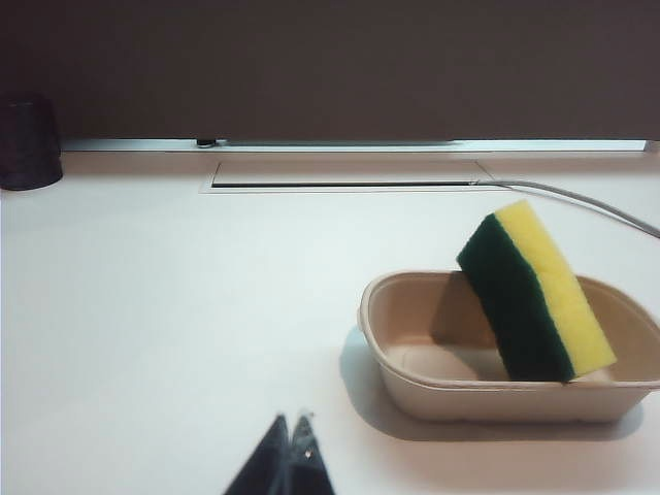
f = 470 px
<question>left or right for the sponge at (551, 337)
Answer in a sentence.</question>
<answer>Relative to the gripper, the sponge at (551, 337) is on the right.</answer>
<question>How far off is the sponge at (551, 337) from whoever took this picture? Answer in a sentence.</question>
<answer>The photo places the sponge at (551, 337) at a depth of 0.254 metres.</answer>
